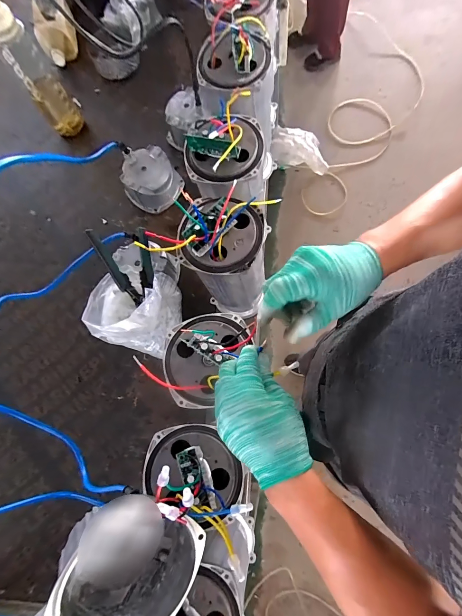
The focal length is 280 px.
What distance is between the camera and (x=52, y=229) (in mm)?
824

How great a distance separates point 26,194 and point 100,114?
333 mm

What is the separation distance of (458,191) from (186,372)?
393mm

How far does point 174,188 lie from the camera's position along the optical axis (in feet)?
2.645

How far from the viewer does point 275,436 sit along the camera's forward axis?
0.814 feet

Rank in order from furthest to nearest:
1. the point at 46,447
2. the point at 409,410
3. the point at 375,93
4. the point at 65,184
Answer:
1. the point at 375,93
2. the point at 65,184
3. the point at 46,447
4. the point at 409,410

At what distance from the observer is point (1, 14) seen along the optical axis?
747mm

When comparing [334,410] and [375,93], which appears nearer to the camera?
[334,410]

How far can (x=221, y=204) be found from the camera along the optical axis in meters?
0.447

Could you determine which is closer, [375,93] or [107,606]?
[107,606]

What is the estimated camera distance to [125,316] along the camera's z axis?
61.3cm

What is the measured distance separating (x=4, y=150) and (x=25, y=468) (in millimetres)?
868

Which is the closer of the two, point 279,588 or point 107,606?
point 107,606

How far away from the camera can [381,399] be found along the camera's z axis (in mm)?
244

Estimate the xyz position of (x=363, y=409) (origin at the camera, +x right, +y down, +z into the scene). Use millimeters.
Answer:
(142, 110, 267)

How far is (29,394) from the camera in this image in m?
0.664

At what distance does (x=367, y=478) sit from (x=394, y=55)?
8.901ft

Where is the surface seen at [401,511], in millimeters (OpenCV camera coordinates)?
(140, 168, 188)

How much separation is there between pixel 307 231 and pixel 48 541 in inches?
67.00

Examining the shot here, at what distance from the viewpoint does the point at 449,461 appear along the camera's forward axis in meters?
0.160

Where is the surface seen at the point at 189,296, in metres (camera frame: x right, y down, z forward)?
(-0.091, -0.012, 0.698)

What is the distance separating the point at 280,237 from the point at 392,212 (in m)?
0.714

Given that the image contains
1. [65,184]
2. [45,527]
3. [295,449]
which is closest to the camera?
[295,449]
